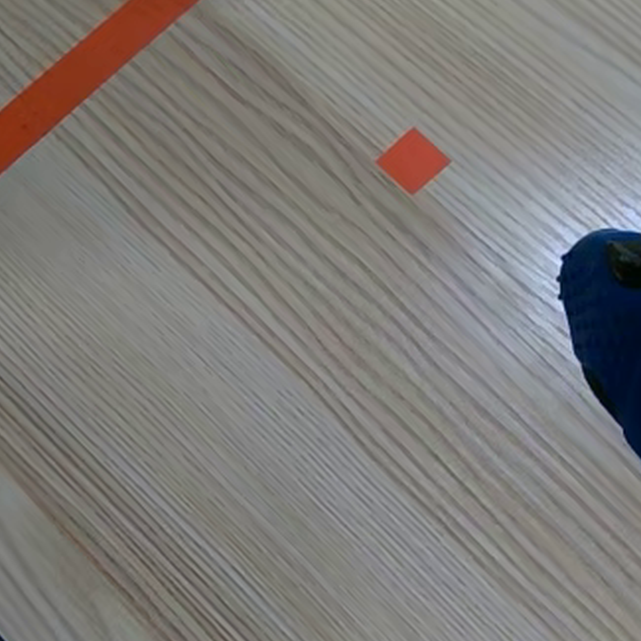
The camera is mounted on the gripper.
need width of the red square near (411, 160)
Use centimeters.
1.9
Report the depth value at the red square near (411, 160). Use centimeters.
28.3
